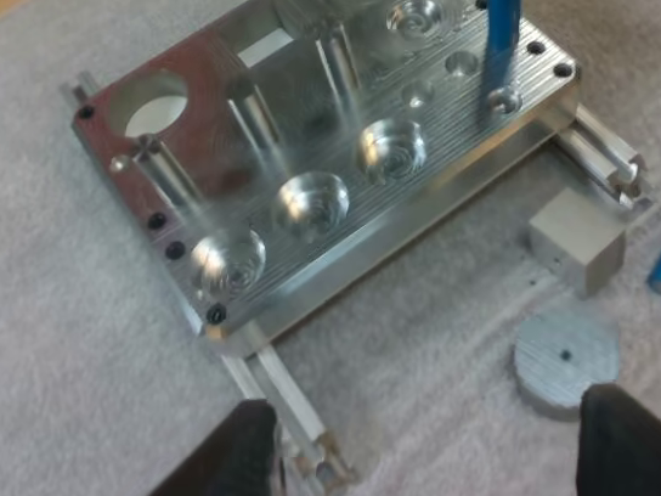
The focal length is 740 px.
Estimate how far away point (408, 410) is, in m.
0.385
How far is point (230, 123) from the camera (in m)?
0.420
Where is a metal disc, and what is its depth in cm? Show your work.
Location: (568, 350)
Opposite edges: (566, 309), (566, 420)
Apparent size = 420 - 309 = 111 px
True size: about 5.3 cm
Depth = focal length * true size / apparent size = 740 * 5.3 / 111 = 35.3 cm
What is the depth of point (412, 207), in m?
0.387
